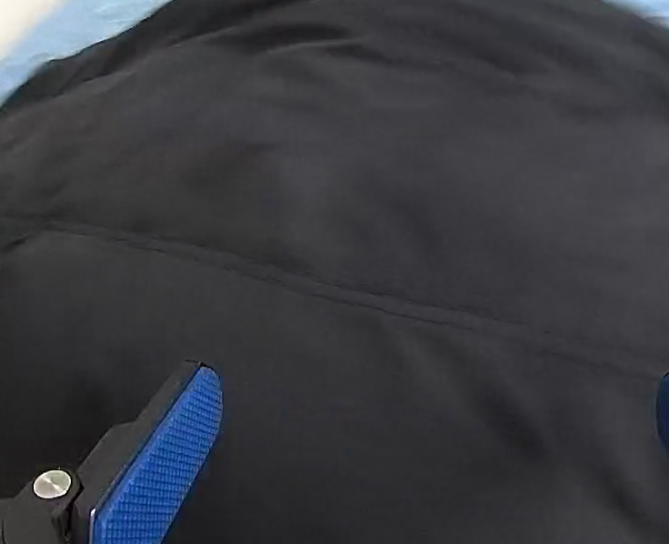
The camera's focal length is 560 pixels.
> Is the point at (524, 371) nearer the camera than the point at (156, 432) is? (yes/no)
no
> Is the point at (380, 115) nearer the camera than the point at (602, 246) is? (yes/no)
no
> What distance separates the point at (643, 222) from the camera in cm? A rough figure will do. Use a full sentence.
The point at (643, 222) is at a depth of 15 centimetres.
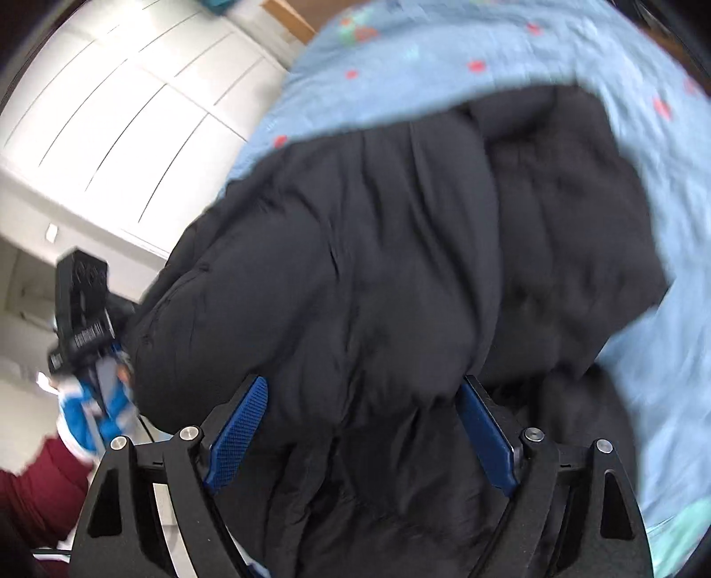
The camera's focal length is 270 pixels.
> Is the point at (157, 204) nearer the camera than the point at (196, 182) is? (yes/no)
yes
> Is the point at (280, 74) nearer the camera than the point at (369, 77) is? (yes/no)
no
> What distance separates the point at (191, 507) from the camera in cm? A rough figure will do. Use a full sentence.
The point at (191, 507) is at a depth of 4 centimetres.
